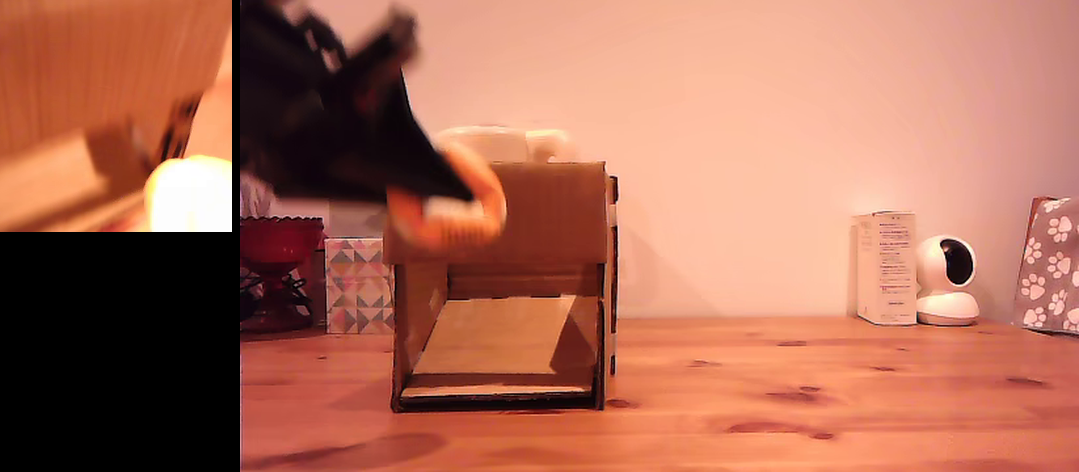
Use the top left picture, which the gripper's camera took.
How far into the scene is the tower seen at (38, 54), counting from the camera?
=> 6.0 inches
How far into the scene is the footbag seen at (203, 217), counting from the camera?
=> 3.4 inches
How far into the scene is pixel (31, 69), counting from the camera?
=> 6.1 inches
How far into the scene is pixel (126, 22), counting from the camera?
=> 6.3 inches
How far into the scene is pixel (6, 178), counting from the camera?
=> 10.6 inches
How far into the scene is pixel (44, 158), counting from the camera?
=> 11.0 inches
